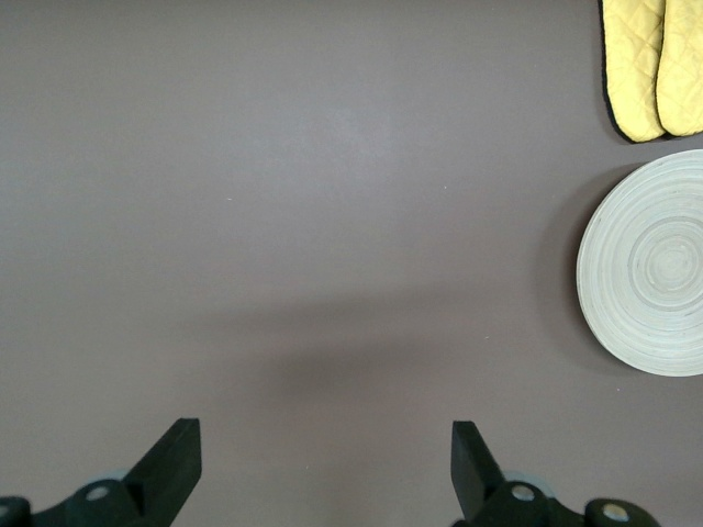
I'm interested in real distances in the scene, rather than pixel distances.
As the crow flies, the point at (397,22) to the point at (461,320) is 391 millimeters.
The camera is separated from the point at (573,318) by 588 millimeters.
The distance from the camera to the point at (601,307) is 558 millimeters.
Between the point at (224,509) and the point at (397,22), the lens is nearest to the point at (397,22).
